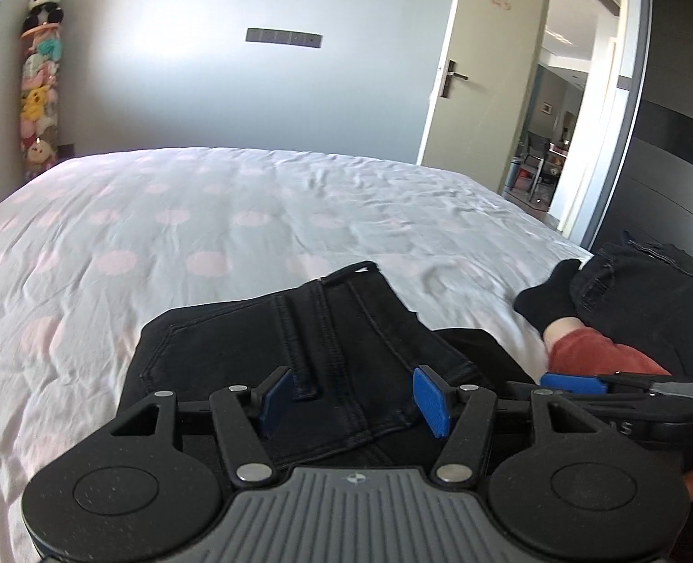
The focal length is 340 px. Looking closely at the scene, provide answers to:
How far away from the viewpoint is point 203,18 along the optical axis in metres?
1.353

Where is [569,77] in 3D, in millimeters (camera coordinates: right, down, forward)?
(2968, -2801, 3247)

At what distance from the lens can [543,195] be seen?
12.242ft

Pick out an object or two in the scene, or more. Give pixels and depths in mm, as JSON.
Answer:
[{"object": "polka-dot bedsheet", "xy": [216, 225], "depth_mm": 568}]

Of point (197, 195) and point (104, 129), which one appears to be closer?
point (197, 195)

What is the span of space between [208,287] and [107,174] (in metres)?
0.646

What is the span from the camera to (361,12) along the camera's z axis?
1.542 metres

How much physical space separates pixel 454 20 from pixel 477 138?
847 millimetres

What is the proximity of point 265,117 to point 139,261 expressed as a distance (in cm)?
162.5

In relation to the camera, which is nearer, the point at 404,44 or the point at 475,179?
the point at 404,44

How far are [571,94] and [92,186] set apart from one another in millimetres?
5421

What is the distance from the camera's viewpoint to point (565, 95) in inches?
141.52

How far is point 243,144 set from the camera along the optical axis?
5.957 ft

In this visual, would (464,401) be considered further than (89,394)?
No

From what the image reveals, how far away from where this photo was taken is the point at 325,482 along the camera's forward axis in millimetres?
57

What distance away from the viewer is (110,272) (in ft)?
1.317

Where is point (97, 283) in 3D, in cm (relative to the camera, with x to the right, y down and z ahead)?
(-34.1, 0.0, 37.7)

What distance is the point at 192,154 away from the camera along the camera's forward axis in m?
0.981
